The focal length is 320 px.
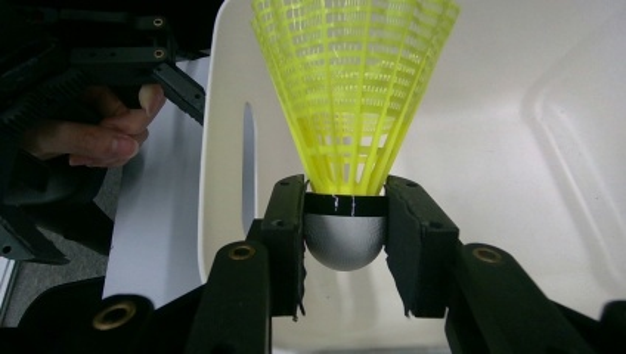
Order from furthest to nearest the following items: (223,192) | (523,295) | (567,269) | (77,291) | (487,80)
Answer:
(77,291)
(487,80)
(567,269)
(223,192)
(523,295)

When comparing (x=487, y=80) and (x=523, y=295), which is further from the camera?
(x=487, y=80)

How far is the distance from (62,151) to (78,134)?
0.014 m

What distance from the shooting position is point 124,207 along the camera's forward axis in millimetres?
289

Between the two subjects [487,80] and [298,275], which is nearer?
[298,275]

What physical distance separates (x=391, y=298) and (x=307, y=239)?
162mm

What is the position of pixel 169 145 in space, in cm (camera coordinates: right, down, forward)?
(-13.9, -3.1, 31.0)

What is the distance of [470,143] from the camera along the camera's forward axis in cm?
26.6

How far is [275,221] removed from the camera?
0.249 ft

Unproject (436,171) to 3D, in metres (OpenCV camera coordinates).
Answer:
(0.101, -0.004, 0.261)

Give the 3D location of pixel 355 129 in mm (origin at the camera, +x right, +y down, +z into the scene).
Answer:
(12, -13, 87)

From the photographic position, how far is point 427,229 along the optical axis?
70mm

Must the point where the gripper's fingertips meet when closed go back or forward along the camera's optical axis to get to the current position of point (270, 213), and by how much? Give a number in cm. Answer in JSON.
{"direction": "back", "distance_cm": 3.2}

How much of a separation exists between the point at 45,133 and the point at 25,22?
5.8cm

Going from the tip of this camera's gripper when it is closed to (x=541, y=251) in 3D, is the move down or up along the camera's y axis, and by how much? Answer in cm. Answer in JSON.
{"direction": "down", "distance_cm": 4.7}

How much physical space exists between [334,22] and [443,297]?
0.230 feet

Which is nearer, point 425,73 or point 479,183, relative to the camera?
point 425,73

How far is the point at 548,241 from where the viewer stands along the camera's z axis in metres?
0.228

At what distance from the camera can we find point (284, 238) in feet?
0.237

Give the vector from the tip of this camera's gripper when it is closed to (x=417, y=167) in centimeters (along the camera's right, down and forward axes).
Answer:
(7.7, -1.4, 15.2)

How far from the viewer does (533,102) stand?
0.267 meters

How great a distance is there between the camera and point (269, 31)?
8.4 cm

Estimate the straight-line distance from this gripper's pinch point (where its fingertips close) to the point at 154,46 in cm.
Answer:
14.2

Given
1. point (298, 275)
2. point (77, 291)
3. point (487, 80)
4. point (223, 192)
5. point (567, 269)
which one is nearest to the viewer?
point (298, 275)

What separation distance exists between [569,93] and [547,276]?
14.2 centimetres

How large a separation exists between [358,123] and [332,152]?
1.1cm

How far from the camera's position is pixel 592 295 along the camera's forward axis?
8.34 inches
